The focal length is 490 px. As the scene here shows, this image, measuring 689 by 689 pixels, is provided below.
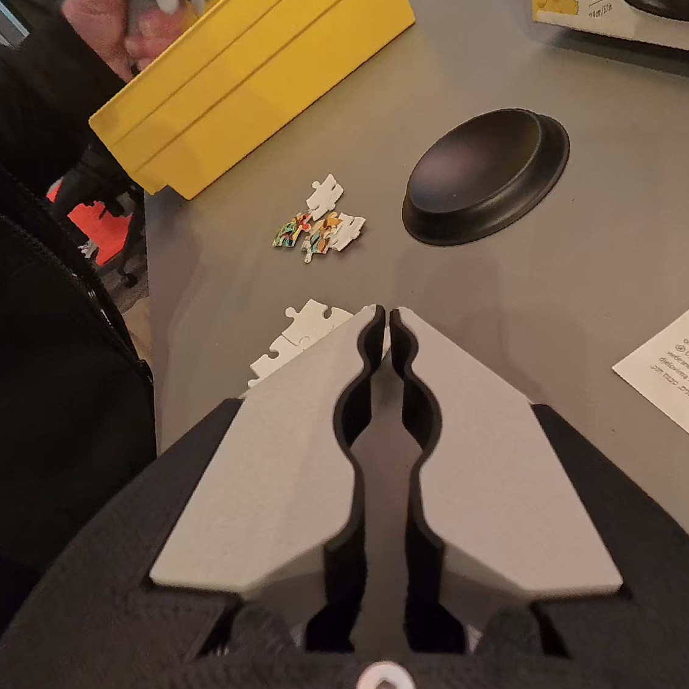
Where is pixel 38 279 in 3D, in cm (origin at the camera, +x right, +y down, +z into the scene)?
(-15.9, -3.3, 27.5)

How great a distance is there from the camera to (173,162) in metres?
0.47

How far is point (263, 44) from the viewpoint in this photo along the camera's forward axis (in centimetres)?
40.9

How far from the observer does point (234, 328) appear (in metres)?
0.32

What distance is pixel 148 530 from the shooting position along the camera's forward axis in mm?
72

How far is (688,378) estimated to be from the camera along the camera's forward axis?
142 millimetres

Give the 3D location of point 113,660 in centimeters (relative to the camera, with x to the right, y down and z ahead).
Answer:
(-2.6, 3.6, 5.7)

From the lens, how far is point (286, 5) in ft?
1.29

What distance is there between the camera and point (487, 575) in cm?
6.3

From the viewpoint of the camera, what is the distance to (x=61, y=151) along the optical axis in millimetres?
495

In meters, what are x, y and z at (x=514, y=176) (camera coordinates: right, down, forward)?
(0.080, -0.077, 0.223)

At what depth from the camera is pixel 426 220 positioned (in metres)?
0.25

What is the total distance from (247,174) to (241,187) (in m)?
0.02
